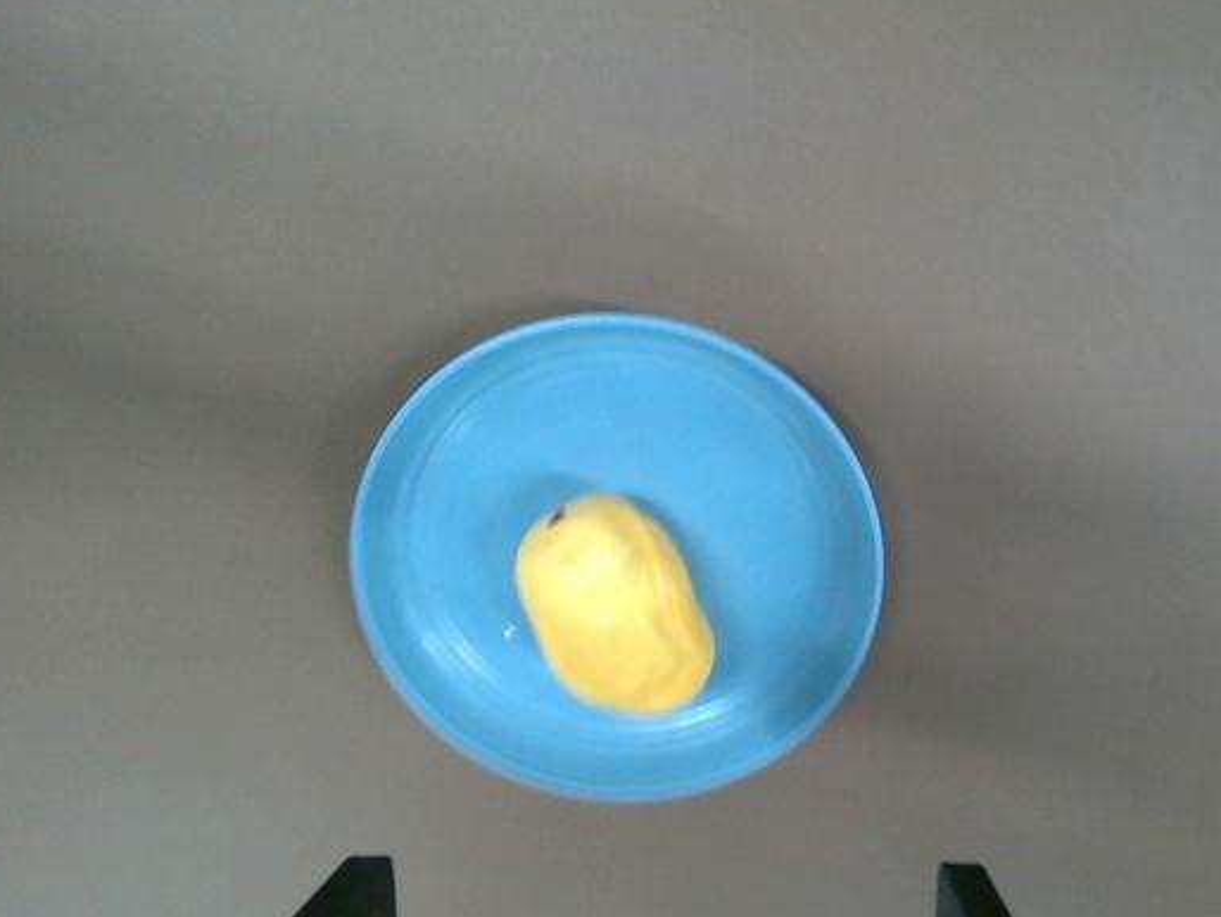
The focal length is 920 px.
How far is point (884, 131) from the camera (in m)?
0.309
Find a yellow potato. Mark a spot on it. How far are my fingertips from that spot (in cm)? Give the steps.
Where the fingertips would meet: at (674, 880), depth: about 16.4 cm
Yellow potato: at (599, 571), depth: about 31.3 cm
Ahead = object depth - fingertip depth = 31.3 - 16.4 = 14.9 cm
Right of the fingertips: about -3.5 cm
Down from the fingertips: about -5.1 cm
Distance = sqrt(ahead^2 + right^2 + down^2) = sqrt(14.9^2 + (-3.5)^2 + (-5.1)^2) = 16.1 cm
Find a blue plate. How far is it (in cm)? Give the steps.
Position in the image: (647, 409)
Edges: (352, 557), (882, 557)
Apparent size = 882 - 352 = 530 px
Real size: about 19.6 cm
Distance = focal length * real size / apparent size = 920 * 19.6 / 530 = 34.0 cm
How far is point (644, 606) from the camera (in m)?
0.317
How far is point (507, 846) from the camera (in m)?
0.412
